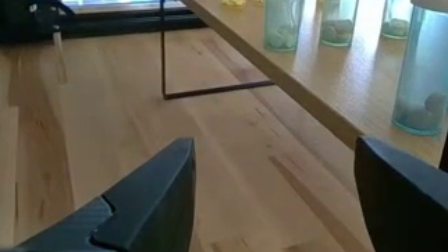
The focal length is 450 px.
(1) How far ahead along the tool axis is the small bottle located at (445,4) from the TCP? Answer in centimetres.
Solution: About 9.5 centimetres along the axis.
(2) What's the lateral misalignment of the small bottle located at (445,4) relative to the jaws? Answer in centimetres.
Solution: It's 7.7 centimetres to the right.
